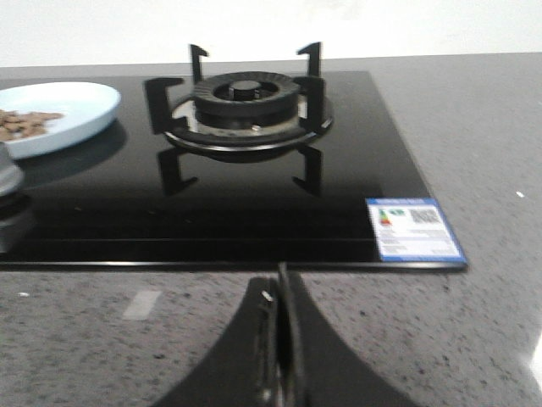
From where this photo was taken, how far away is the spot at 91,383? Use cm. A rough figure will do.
18
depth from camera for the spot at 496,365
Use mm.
183
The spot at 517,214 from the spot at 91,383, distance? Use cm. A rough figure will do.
27
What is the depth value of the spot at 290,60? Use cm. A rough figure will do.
68
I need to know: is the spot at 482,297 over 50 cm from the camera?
Nope
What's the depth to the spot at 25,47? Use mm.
700
